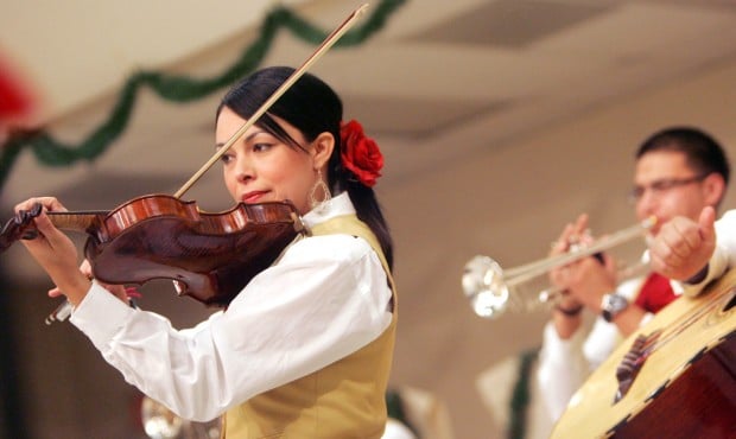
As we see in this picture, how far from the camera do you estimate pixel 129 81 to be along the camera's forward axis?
10.4 m

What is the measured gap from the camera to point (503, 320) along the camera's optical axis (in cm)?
1348

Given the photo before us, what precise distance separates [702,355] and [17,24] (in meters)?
6.76

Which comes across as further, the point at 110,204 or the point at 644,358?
the point at 110,204

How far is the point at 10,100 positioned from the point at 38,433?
455 centimetres

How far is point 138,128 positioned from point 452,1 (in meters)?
2.18

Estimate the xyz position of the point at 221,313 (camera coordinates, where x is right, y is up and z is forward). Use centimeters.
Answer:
(-24, -16, 445)

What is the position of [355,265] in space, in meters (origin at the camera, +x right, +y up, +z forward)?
(-0.02, -0.07, 4.36)

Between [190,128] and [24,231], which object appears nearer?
[24,231]

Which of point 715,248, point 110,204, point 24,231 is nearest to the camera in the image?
point 24,231

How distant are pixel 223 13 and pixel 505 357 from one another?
12.9 feet

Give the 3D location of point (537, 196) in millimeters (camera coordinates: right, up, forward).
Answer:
(835, 114, 13289)

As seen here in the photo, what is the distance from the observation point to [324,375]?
4.36 m

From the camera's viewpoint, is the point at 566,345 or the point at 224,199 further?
the point at 224,199

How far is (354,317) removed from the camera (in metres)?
4.28

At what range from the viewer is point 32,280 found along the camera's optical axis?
15859mm

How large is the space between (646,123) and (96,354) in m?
4.97

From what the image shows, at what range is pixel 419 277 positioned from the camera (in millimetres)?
14547

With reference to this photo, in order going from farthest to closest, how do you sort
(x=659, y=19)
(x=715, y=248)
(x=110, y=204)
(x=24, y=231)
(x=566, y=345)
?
(x=110, y=204) > (x=659, y=19) > (x=566, y=345) > (x=715, y=248) > (x=24, y=231)

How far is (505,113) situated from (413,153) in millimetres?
1128

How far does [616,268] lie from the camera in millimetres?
7957

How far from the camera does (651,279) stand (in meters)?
7.56

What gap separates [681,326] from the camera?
4.95 metres
